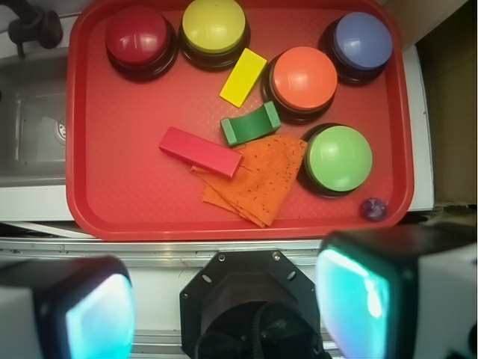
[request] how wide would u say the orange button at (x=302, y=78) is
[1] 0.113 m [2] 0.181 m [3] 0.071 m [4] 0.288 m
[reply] 3
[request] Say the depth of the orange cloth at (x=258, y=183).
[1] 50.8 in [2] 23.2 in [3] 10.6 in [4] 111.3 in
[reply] 3
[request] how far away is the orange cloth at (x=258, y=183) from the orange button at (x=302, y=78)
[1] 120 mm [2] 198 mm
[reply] 1
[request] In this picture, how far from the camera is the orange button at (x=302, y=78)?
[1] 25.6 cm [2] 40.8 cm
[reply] 1
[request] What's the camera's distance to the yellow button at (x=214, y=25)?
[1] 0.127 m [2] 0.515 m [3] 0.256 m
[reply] 3
